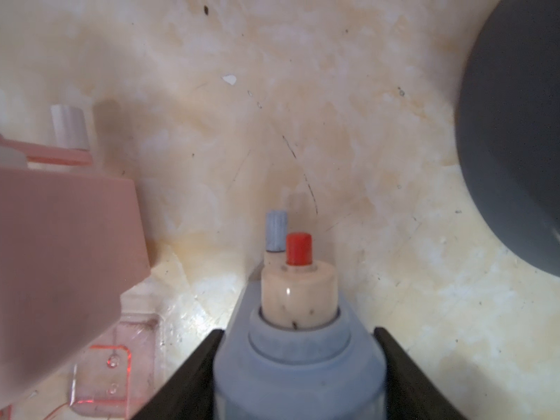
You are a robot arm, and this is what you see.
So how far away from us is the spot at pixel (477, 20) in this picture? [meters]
0.134

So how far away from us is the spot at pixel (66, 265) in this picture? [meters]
0.086

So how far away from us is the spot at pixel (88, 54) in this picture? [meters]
0.135

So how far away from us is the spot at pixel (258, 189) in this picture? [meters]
0.141

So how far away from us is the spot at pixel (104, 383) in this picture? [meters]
0.148

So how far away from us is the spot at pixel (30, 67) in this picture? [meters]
0.135

